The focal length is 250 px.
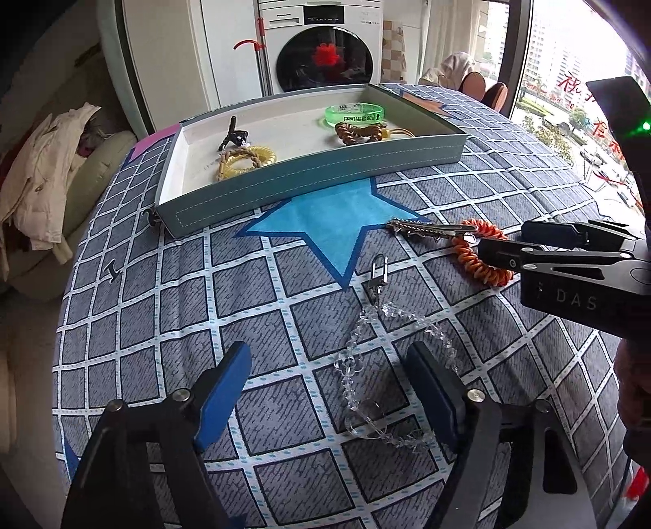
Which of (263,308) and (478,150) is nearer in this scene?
(263,308)

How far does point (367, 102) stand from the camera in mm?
325

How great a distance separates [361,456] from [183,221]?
0.626ft

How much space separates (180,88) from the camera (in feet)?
2.096

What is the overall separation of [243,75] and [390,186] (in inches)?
49.65

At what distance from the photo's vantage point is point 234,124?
0.226 meters

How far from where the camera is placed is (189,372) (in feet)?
0.385

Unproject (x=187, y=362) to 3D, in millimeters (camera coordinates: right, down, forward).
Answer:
(-79, 47, 121)

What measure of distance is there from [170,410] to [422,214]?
194 mm

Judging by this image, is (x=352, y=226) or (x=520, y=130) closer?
(x=352, y=226)

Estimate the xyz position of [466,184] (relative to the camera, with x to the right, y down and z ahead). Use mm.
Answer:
(133, -91, 203)

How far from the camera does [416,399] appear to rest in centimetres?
10.8

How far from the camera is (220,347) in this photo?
127mm

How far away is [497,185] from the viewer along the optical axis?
20.6 centimetres

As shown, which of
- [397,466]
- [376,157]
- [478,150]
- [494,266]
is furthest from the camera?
[478,150]

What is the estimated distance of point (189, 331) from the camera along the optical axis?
0.131 metres

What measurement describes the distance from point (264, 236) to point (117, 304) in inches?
5.23

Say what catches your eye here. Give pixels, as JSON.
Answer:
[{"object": "clear bead chain", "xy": [379, 358]}]
